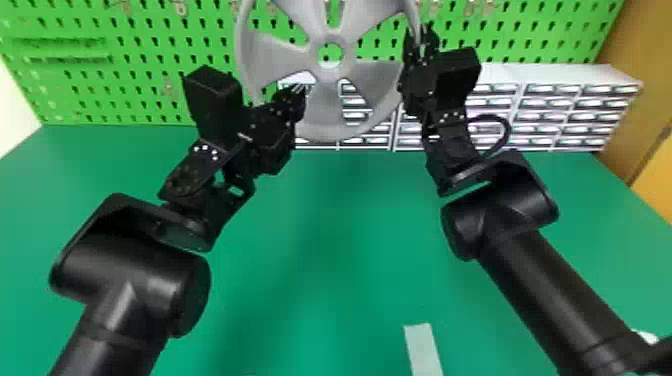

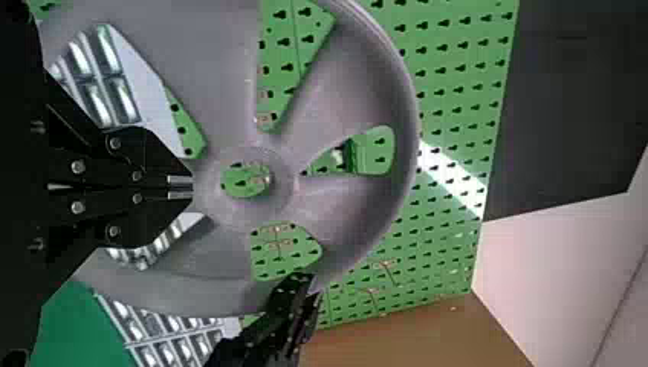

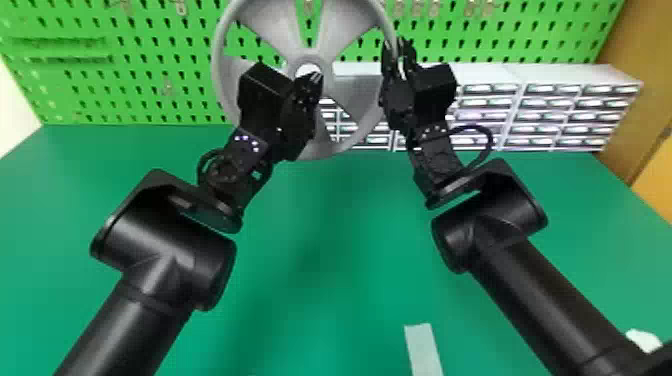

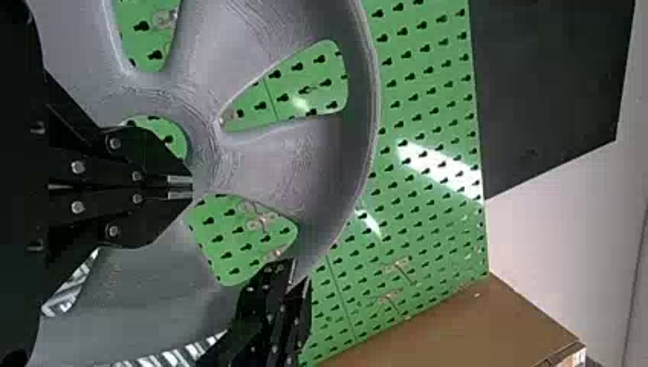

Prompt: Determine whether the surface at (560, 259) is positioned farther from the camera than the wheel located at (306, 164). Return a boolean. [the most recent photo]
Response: True

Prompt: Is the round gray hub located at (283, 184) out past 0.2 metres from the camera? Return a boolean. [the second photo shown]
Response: True

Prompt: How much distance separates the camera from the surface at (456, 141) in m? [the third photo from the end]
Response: 0.841

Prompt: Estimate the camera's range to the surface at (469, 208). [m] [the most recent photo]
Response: 0.955

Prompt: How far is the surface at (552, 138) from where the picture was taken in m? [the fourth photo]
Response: 1.056

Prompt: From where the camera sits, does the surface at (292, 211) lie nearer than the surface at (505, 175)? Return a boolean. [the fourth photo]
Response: True

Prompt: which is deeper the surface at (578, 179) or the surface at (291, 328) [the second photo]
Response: surface at (578, 179)

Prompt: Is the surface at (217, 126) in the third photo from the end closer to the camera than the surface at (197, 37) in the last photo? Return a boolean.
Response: False

